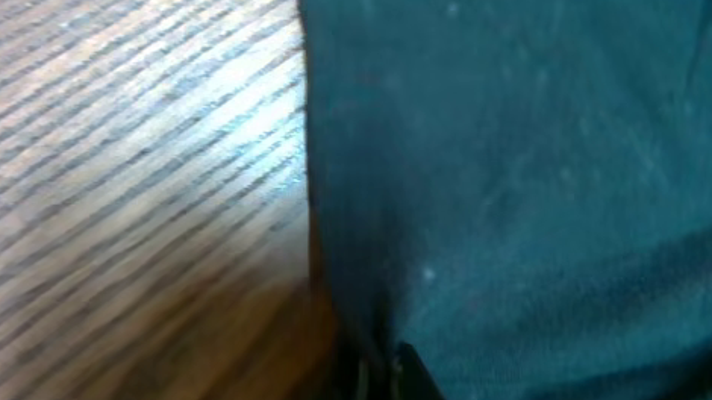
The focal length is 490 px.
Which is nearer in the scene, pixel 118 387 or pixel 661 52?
pixel 118 387

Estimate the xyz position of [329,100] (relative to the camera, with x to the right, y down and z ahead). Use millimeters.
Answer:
(-6, -21, 106)

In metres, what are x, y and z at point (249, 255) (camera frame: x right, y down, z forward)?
(-0.022, 0.011, 0.102)

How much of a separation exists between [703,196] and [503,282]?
0.197 ft

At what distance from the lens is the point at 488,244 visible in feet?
0.353

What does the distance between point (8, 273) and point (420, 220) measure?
0.261ft

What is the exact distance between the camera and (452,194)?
0.353 ft

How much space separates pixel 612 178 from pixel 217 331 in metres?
0.096

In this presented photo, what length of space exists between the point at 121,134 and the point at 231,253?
0.106 feet

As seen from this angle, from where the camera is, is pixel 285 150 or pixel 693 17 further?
pixel 693 17

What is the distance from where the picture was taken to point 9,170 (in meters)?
0.096

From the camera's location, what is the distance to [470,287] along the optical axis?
10.6 cm

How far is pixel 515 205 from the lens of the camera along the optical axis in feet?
0.361

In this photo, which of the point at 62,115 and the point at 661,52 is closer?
the point at 62,115

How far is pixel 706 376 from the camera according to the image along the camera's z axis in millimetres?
116

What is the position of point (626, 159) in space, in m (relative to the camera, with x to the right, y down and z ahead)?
(0.066, -0.010, 0.117)

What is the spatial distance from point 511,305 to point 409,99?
51 millimetres

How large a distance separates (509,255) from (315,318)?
1.76 inches

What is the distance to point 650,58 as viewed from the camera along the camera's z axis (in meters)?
0.122

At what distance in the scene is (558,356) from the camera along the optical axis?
0.108 metres

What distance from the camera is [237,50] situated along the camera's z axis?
0.346 feet
